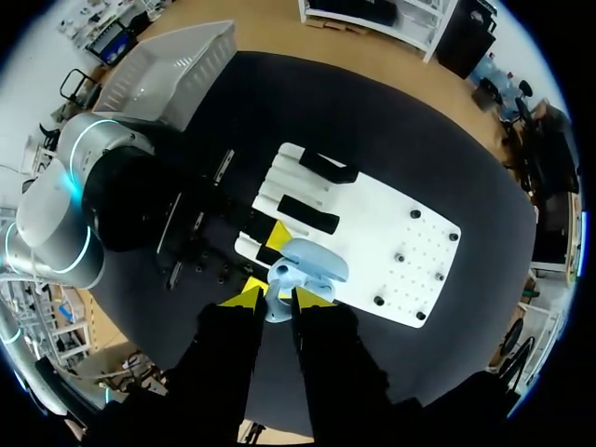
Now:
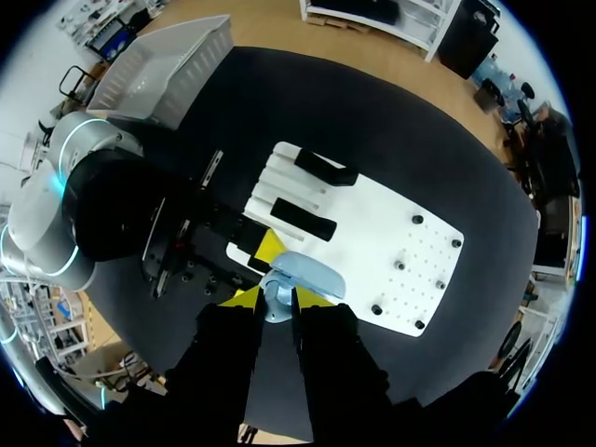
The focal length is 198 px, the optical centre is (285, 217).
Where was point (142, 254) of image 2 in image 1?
[157, 247]
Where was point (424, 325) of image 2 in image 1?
[425, 316]
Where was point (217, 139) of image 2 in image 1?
[224, 140]
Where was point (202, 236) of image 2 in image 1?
[215, 229]
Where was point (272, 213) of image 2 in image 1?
[278, 209]
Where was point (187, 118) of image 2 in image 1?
[195, 120]
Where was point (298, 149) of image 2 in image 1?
[302, 149]
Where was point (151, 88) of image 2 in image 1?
[158, 90]
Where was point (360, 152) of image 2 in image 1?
[361, 151]
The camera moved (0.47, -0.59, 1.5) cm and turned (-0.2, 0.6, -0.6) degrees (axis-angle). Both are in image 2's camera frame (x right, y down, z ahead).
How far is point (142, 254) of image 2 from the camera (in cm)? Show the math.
Same point in image 1: (157, 247)
Lens distortion: too large to triangulate
Estimated depth ≈ 12.0 cm
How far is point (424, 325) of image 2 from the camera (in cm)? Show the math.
Same point in image 1: (425, 316)
Lens distortion: too large to triangulate
Estimated depth ≈ 18.7 cm
